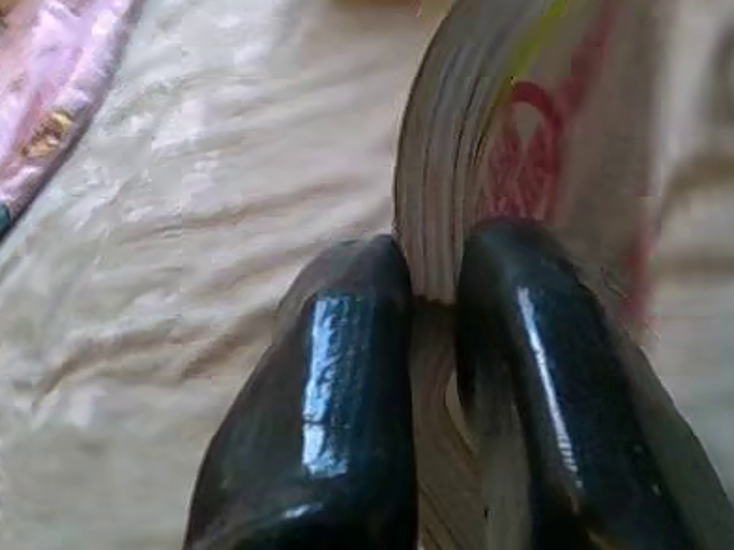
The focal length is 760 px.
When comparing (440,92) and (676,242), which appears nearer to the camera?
(440,92)

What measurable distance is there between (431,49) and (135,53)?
34.00 inches

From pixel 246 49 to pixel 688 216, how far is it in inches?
20.31

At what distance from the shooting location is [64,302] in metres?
0.639

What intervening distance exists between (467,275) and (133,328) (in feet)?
1.679

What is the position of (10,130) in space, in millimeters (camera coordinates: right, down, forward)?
(-402, -165, 862)

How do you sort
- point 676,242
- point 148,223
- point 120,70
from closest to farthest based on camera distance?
point 676,242 → point 148,223 → point 120,70

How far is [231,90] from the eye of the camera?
71.2 centimetres

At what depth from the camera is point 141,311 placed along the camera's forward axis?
0.569m

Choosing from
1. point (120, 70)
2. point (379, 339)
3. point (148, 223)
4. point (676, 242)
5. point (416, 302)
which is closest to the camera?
point (379, 339)

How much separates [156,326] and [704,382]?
0.375 metres

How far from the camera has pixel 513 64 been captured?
0.340 feet

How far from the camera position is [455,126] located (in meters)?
0.098

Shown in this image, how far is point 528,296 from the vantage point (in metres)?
0.073

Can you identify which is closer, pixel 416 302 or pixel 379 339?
pixel 379 339

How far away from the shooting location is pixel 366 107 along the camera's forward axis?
0.579m

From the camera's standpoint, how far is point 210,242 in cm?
57.9

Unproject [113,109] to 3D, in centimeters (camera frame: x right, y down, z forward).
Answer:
(-27.6, -18.1, 82.5)

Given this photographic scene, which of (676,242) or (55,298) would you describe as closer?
(676,242)

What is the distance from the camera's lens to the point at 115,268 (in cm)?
62.9

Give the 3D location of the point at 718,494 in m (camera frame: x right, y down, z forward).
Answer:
(0.030, 0.019, 0.063)

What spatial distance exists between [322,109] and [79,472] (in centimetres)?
31.8

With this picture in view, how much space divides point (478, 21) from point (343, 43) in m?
0.581
